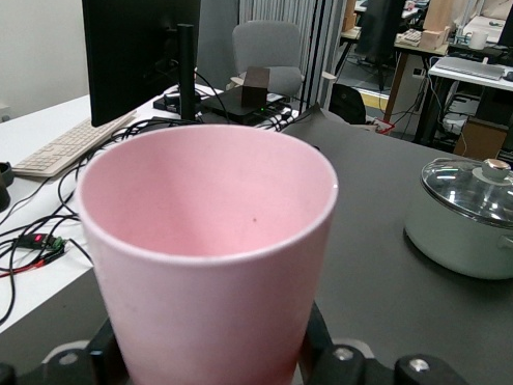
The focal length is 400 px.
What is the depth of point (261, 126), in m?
1.222
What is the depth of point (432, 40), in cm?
235.6
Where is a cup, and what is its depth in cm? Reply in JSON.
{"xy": [206, 219], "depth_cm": 14.7}
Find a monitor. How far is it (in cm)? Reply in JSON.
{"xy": [140, 6], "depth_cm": 88.2}
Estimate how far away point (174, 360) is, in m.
0.098
